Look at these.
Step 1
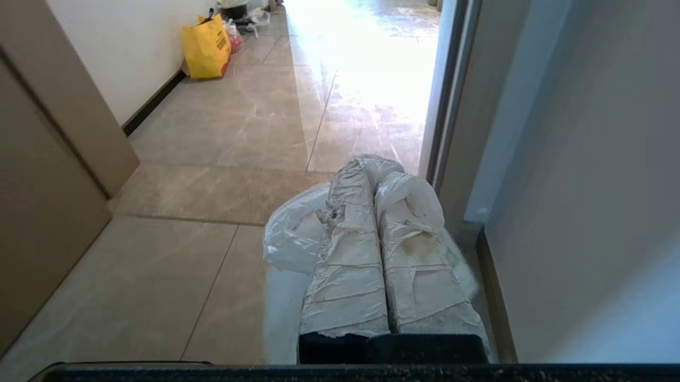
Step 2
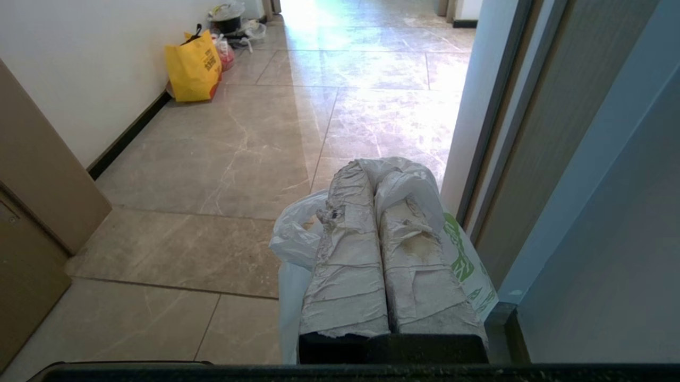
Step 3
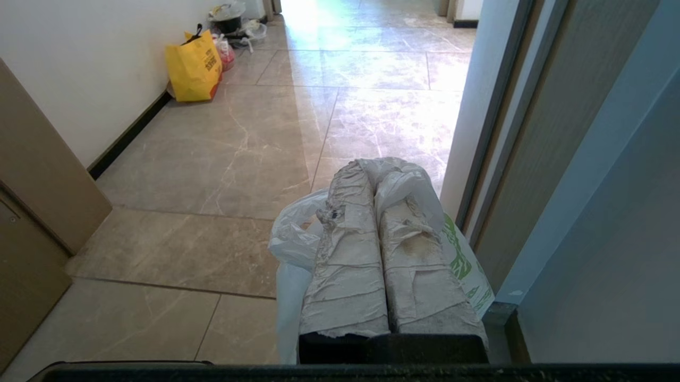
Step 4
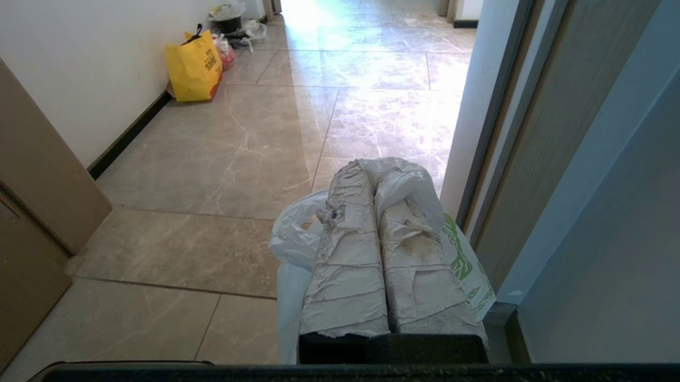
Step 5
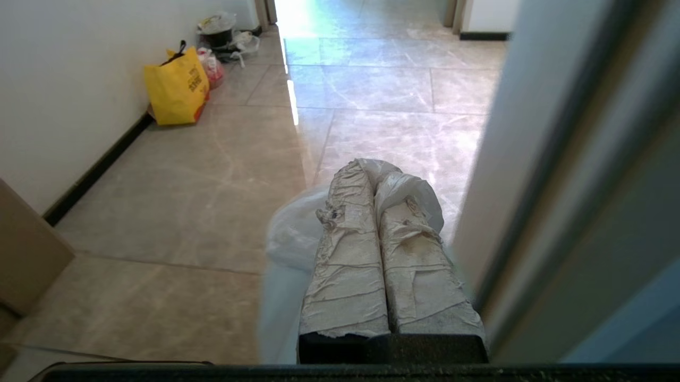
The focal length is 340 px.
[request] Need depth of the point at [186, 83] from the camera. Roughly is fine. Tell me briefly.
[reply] Estimated at 136 centimetres.
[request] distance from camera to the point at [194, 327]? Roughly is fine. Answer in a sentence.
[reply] The depth is 81 centimetres.
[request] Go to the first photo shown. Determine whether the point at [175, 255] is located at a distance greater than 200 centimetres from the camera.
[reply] No.
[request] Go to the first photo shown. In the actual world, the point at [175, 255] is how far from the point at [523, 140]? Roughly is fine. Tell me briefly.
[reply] Somewhere around 94 centimetres.
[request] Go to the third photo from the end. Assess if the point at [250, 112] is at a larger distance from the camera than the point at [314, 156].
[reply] Yes.
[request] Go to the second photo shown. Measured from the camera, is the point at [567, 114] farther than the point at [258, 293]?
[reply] No.
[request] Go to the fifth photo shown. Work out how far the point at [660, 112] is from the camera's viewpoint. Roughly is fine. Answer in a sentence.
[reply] The camera is 23 centimetres from the point at [660, 112].
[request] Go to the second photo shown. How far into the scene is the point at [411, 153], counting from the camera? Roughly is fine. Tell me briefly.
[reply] Looks like 128 centimetres.
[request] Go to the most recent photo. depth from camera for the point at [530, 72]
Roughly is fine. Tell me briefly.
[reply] Depth: 36 centimetres.
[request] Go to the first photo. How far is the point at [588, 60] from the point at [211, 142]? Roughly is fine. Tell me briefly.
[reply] Around 121 centimetres, point to point.
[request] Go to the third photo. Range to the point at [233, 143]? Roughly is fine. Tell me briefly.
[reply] Roughly 133 centimetres.
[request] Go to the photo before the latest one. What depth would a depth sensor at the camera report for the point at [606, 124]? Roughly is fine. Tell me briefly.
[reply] 45 centimetres or so.
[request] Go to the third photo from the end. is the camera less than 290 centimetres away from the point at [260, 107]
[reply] Yes.
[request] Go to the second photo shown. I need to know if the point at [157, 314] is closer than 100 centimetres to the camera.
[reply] Yes.
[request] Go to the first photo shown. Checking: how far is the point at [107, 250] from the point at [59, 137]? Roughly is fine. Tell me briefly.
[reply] Looks like 34 centimetres.
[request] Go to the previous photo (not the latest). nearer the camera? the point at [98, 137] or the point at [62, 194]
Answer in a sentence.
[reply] The point at [62, 194] is closer.
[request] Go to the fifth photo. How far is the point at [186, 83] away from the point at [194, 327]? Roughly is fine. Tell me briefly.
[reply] roughly 97 centimetres
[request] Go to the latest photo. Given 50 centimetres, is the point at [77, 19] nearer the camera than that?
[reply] No.
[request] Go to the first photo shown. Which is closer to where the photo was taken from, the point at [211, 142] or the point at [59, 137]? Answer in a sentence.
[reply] The point at [59, 137] is nearer the lens.
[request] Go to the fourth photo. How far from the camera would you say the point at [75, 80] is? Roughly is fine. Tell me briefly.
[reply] 111 centimetres or so.
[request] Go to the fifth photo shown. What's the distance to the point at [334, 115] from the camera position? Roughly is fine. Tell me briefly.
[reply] 145 centimetres or so.
